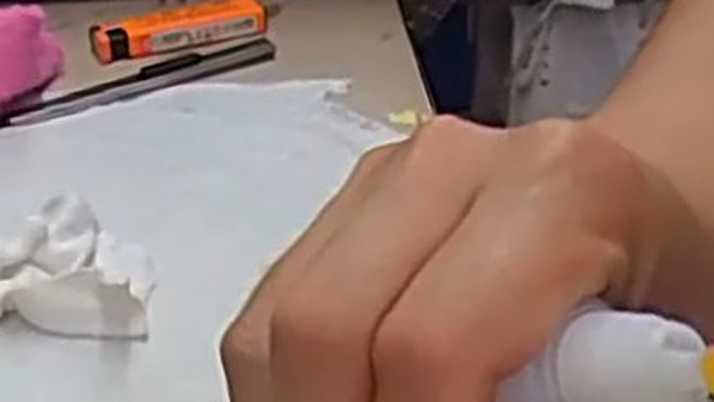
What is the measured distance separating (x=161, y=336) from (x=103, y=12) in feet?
0.943

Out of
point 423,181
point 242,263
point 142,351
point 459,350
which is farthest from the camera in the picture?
point 242,263

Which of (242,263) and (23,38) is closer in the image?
(242,263)

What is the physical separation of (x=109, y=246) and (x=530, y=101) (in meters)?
1.045

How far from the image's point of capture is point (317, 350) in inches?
6.99

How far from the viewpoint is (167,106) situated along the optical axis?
0.521 m

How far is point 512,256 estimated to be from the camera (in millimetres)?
180

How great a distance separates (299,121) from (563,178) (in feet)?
1.054

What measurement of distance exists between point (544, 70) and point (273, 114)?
3.005 ft

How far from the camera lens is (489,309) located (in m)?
0.176

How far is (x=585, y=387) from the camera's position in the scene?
0.181m

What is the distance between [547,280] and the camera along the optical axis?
18.1 cm

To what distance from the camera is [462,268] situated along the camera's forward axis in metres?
0.180

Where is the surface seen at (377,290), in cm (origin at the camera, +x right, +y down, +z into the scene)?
(0.3, 1.3, 18.2)

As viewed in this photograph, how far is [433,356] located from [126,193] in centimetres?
29.6

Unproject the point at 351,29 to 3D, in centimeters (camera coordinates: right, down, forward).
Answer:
(-0.3, -8.1, 60.1)

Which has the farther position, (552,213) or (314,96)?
(314,96)

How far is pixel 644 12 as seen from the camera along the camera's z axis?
1378 millimetres

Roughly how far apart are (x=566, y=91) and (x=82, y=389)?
1098mm

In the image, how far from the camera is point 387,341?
0.176m

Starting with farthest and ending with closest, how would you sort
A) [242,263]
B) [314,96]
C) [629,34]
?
[629,34], [314,96], [242,263]

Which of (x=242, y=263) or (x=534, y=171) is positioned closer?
(x=534, y=171)

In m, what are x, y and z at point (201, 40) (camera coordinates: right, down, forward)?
(-0.071, -0.074, 0.580)
